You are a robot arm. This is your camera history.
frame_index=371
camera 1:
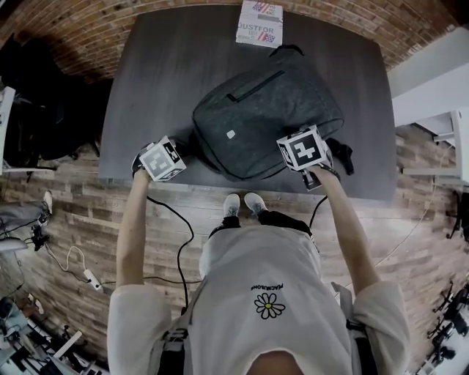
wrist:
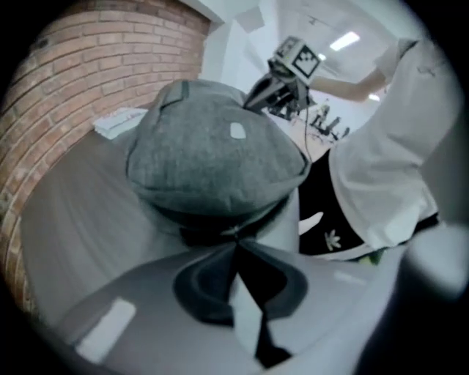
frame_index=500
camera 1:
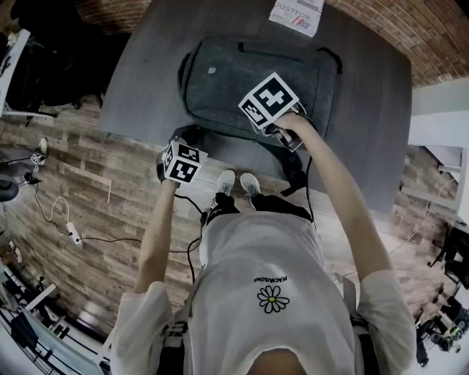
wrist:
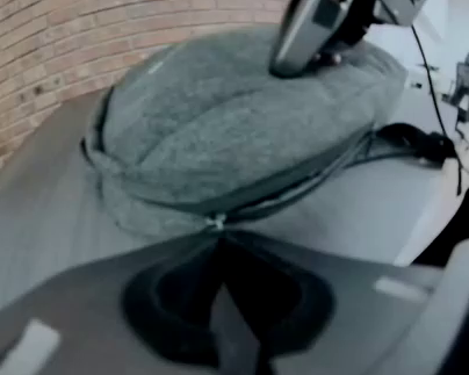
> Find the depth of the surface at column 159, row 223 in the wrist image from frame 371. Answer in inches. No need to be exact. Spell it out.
Five inches.
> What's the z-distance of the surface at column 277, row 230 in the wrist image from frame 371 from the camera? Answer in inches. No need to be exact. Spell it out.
Six inches.
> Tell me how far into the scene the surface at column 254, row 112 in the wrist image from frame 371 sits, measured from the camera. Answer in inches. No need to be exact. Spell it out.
Eight inches.
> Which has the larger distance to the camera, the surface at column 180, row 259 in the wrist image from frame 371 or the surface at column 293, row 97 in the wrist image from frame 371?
The surface at column 293, row 97 in the wrist image from frame 371.
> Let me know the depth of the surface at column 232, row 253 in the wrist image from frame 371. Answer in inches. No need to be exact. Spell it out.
Four inches.
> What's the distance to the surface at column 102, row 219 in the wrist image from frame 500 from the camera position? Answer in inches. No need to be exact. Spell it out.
Five inches.
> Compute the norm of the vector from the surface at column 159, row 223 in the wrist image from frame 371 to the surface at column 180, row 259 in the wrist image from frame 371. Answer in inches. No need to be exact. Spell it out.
Four inches.
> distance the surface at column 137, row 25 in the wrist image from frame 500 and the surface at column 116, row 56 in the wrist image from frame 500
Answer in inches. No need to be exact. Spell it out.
Six inches.
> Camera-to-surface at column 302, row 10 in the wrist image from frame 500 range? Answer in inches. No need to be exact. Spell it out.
Three inches.
